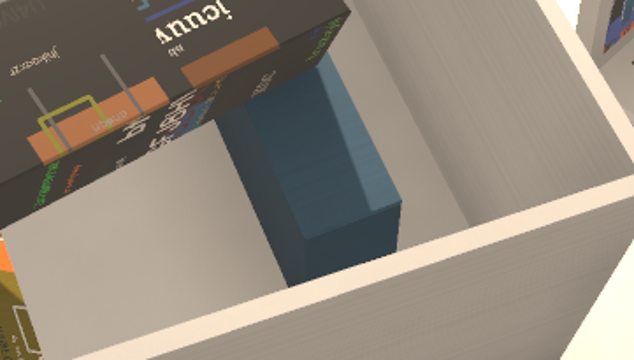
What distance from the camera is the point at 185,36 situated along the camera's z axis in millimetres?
399

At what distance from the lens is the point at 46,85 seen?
14.96 inches

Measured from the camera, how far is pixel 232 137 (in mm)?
489

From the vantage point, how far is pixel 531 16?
0.42m

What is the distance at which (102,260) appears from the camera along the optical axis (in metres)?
0.48
